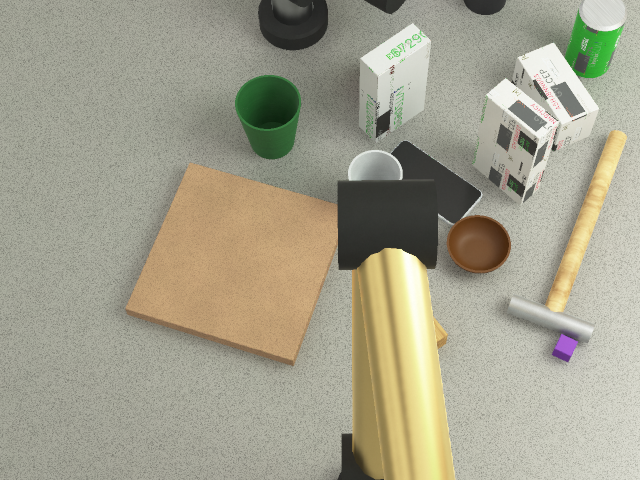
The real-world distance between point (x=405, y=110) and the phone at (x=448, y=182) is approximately 0.12 meters.
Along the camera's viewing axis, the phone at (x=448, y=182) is 1.58 meters out.
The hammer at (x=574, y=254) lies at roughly 1.51 meters from the camera.
